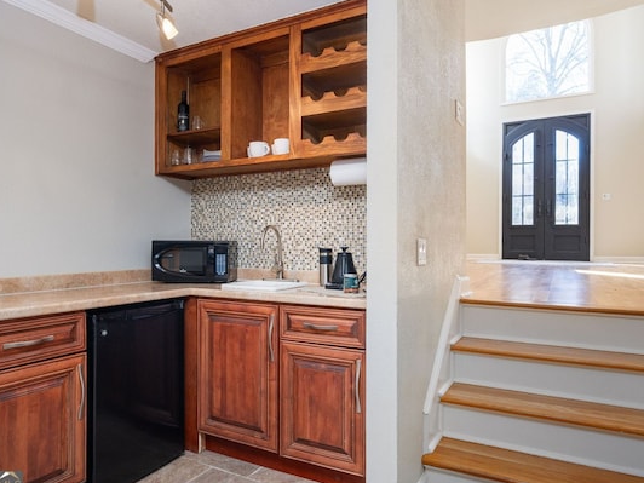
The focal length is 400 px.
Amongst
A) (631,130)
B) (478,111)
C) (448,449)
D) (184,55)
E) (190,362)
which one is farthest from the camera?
(478,111)

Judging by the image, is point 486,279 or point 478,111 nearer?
point 486,279

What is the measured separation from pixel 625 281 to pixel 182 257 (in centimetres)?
379

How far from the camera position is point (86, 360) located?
1.83 metres

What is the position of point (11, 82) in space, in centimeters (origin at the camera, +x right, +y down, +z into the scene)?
(-161, -83, 213)

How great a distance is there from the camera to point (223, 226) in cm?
304

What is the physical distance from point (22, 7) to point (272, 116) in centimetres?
145

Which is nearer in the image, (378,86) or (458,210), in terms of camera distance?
(378,86)

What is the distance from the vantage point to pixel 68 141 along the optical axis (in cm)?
238

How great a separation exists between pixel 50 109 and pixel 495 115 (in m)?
7.36

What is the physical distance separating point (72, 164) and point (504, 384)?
2722mm

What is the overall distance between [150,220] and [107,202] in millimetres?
337

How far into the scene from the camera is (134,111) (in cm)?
276

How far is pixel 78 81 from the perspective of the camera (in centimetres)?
242

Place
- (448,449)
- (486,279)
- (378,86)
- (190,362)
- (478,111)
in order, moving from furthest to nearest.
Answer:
1. (478,111)
2. (486,279)
3. (190,362)
4. (448,449)
5. (378,86)

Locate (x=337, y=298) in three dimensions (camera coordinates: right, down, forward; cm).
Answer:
(7, 26, 187)

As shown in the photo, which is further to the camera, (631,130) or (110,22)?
(631,130)

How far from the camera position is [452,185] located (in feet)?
7.46

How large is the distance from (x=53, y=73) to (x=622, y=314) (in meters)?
3.35

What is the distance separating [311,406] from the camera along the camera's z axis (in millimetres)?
1934

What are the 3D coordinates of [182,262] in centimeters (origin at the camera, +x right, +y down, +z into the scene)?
(-91, 13, 264)

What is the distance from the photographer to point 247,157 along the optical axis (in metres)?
2.60

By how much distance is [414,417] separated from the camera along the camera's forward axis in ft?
5.71
